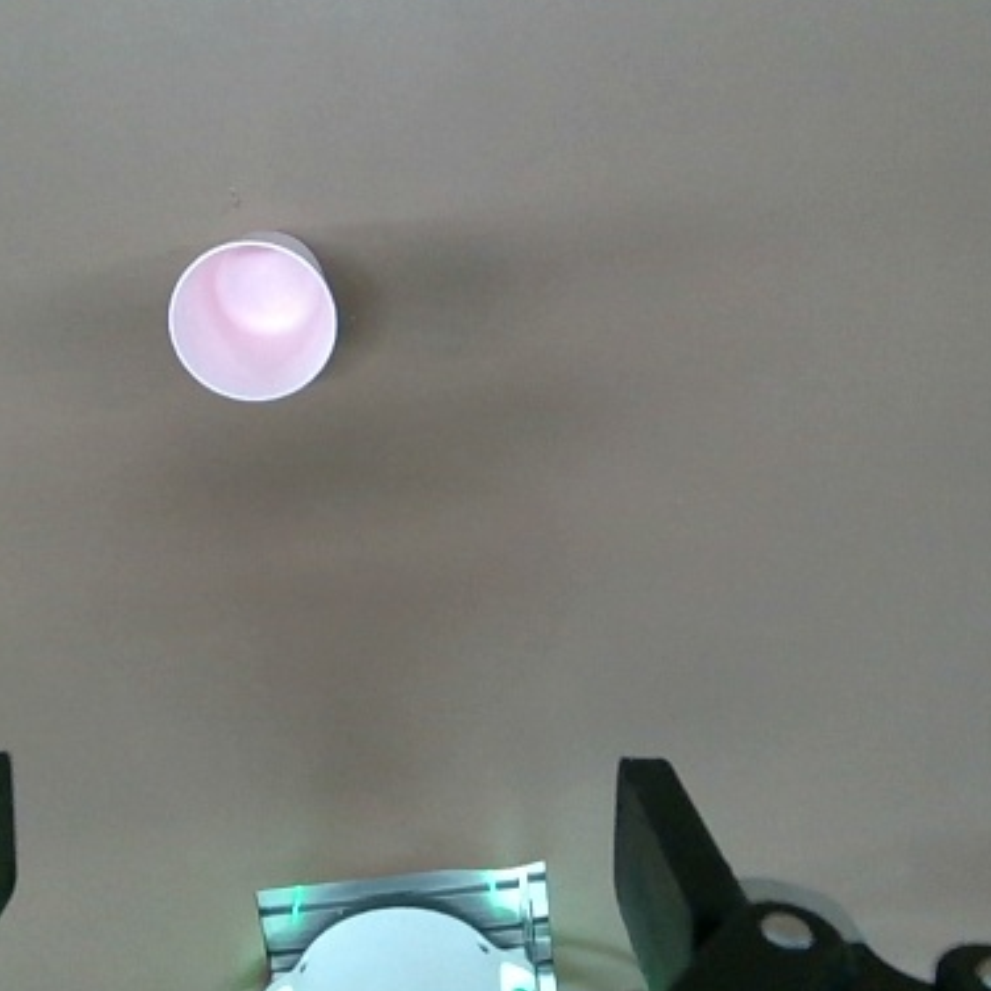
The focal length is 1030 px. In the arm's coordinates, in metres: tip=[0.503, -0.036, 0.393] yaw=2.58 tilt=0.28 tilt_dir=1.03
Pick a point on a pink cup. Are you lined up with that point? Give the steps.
Pink cup: at (251, 317)
Going straight down, the gripper lands at: (358, 243)
Error right in the picture ≈ -0.058 m
Error up in the picture ≈ -0.036 m
Picture right, in the arm's axes = (cos(yaw), sin(yaw)) = (cos(2.58), sin(2.58)) = (-0.846, 0.533)
Picture up, in the arm's axes = (-sin(yaw), cos(yaw)) = (-0.533, -0.846)
Move = error right × picture right + error up × picture up = -0.058 × (-0.846, 0.533) + (-0.036) × (-0.533, -0.846) = (0.068, 0.000) m
Goal = tip + move = (0.503, -0.036) + (0.068, 0.000) = (0.571, -0.036) m
Distance to move = √(0.068² + 0.000²) = 0.068 m
Lined up (within 0.02 m)? 0.068 ≥ 0.02, so no
